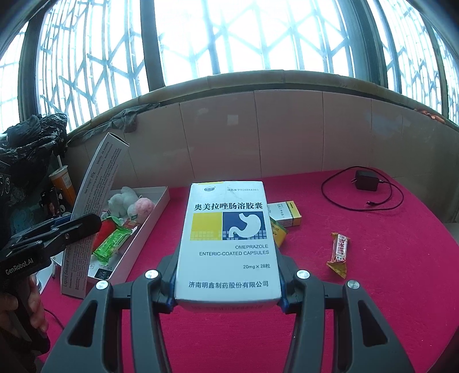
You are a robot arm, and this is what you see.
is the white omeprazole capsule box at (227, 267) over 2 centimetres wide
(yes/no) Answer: Yes
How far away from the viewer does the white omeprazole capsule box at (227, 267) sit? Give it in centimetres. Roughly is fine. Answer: 8
